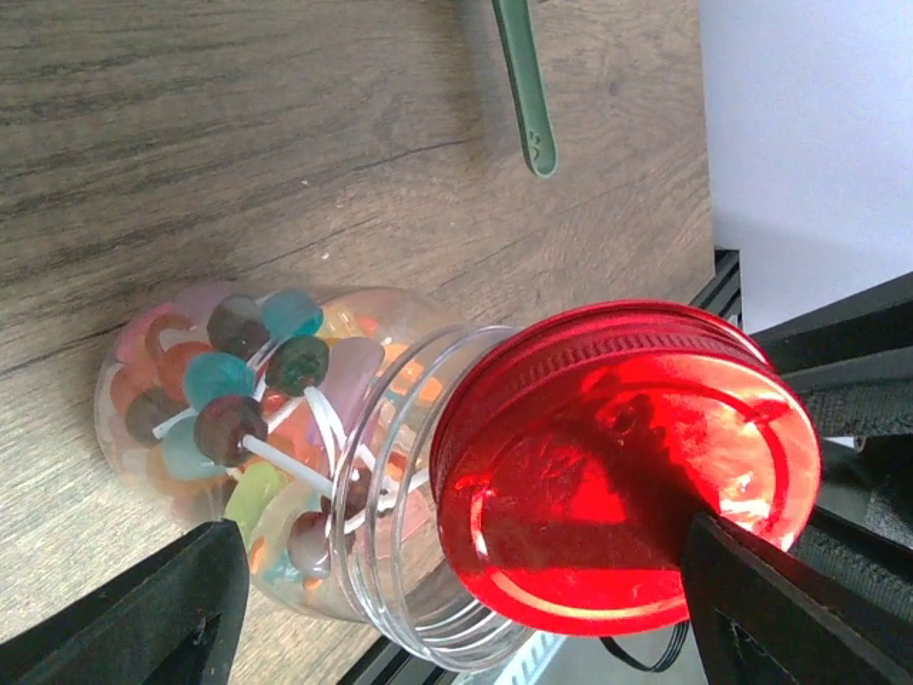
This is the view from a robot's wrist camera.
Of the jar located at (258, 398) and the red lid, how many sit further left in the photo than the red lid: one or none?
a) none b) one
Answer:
b
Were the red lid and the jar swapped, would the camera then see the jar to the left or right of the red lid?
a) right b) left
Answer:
a
